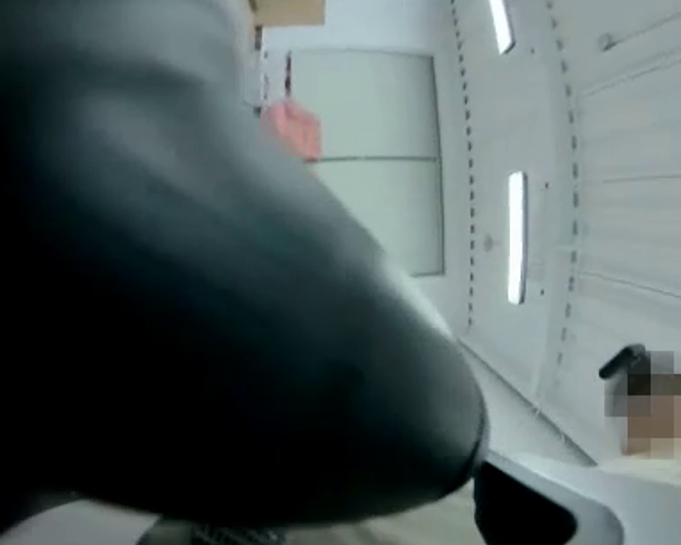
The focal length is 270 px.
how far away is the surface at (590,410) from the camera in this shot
57.6 inches

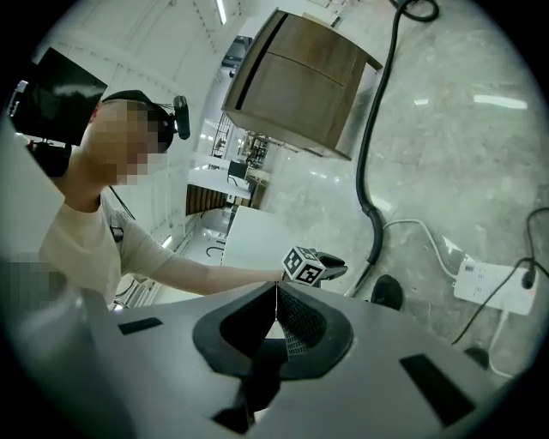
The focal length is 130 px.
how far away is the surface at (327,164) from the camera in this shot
36.9 inches

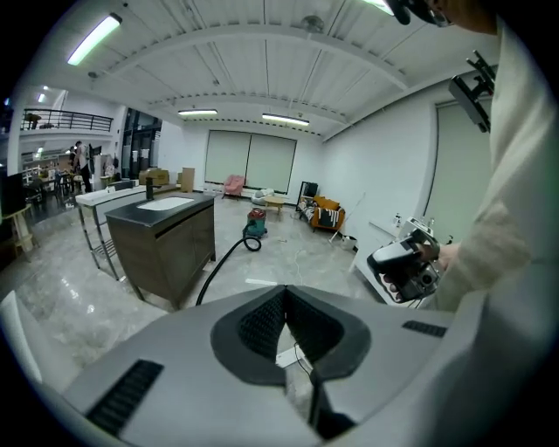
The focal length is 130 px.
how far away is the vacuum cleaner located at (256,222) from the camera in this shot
83.9 inches

